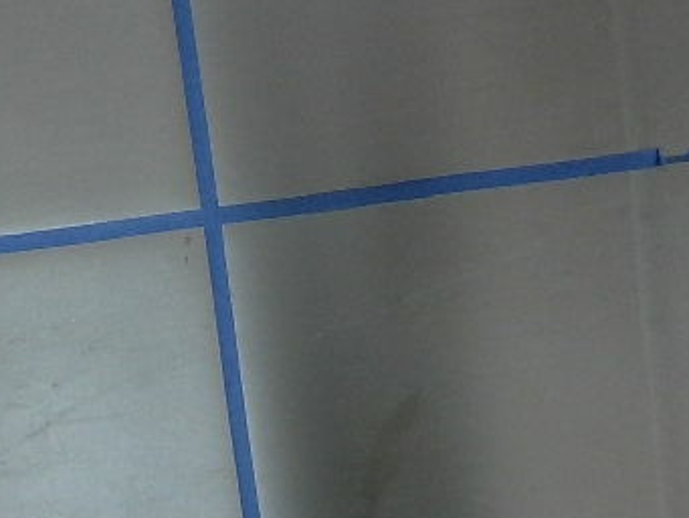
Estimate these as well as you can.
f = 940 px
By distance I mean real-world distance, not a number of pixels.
Measure the spot at (639, 33) to the spot at (114, 308), straight line. -> About 330 mm.
I need the actual distance from the spot at (225, 1) to the spot at (425, 150), not the on-screen one. -> About 138 mm.
Could you check if the spot at (425, 150) is closer to the camera than 910 mm? Write 1 for yes and 0 for no. -> 1
What's the distance from my viewpoint to the spot at (225, 1)? -> About 520 mm.
How far from the camera would you say the spot at (114, 308) is? -> About 518 mm.
Give an estimate of the distance between the spot at (227, 423) and the spot at (413, 300). -> About 127 mm.
Estimate the distance from the camera to the spot at (364, 118). -> About 531 mm.
